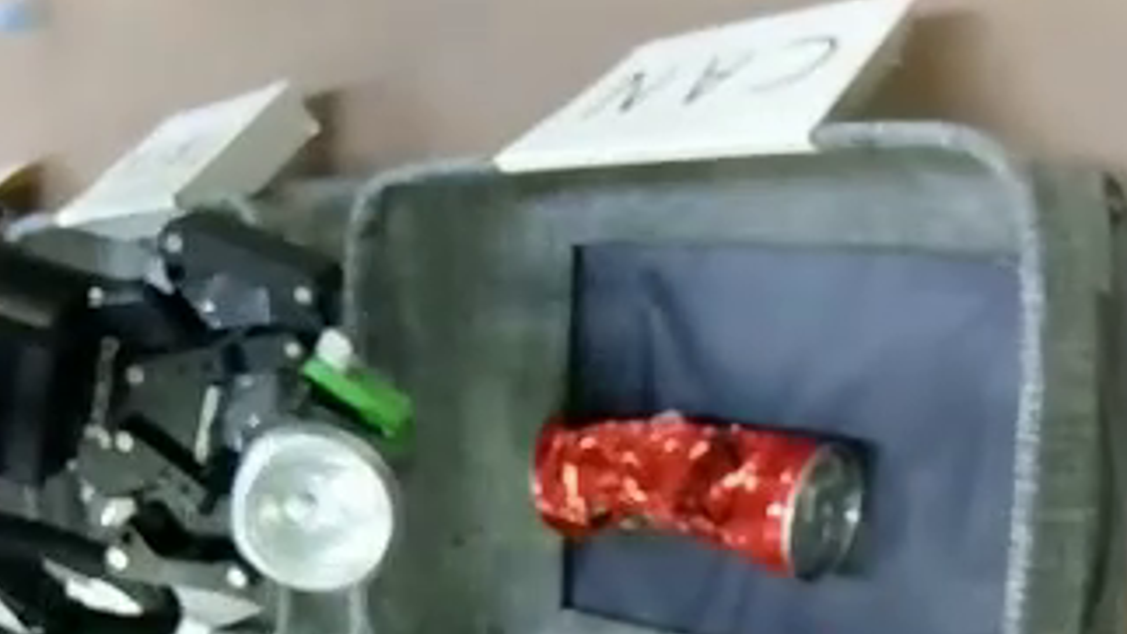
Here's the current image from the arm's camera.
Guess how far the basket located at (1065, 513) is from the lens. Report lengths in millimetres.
Somewhere near 328 mm.

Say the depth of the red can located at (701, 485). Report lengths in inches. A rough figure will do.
The depth is 18 in.

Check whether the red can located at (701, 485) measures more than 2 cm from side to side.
yes

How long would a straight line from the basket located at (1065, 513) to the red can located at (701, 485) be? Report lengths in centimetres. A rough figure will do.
Just about 15 cm.

